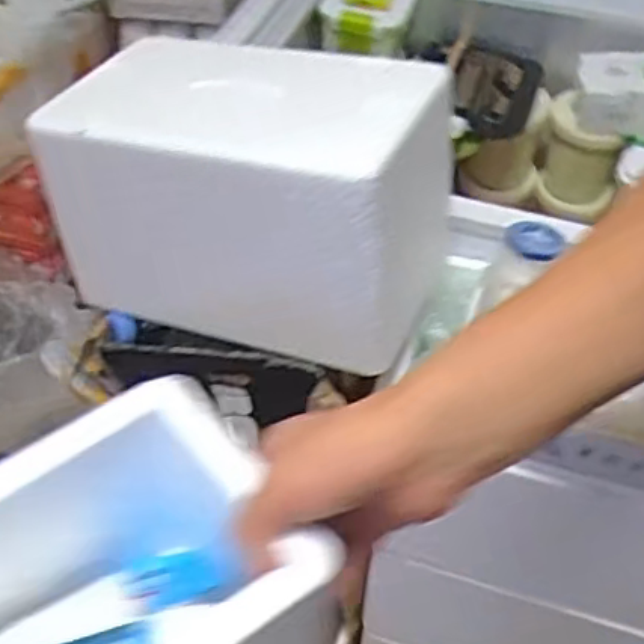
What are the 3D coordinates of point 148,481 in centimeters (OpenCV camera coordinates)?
(-10.0, 9.2, 48.8)

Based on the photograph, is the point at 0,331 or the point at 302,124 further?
the point at 0,331

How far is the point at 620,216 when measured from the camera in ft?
1.19

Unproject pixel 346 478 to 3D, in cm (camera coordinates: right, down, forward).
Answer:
(1.0, 6.8, 37.3)

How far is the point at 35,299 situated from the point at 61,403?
180 mm

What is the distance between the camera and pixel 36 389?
3.317 feet

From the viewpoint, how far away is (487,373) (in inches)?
14.28

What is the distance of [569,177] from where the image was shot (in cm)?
128.0

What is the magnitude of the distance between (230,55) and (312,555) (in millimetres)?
432

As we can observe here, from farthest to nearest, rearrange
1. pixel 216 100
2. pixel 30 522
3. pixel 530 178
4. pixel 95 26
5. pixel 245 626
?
pixel 530 178, pixel 95 26, pixel 216 100, pixel 30 522, pixel 245 626

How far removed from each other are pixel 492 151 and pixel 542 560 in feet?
2.07

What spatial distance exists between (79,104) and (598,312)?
42.6 cm

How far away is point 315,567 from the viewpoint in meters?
0.38

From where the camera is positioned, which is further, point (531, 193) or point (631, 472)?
point (531, 193)

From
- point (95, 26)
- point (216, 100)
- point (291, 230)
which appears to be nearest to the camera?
point (291, 230)

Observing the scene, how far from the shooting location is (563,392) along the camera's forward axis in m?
0.37

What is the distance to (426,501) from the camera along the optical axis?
38.1 cm

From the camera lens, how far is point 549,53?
46.94 inches

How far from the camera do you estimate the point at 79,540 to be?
46.8 cm

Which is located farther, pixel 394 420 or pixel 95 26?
pixel 95 26

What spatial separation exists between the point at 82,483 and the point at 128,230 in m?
0.23

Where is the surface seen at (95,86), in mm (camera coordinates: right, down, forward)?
(-172, -179, 629)

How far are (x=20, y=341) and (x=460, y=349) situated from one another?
0.87 metres
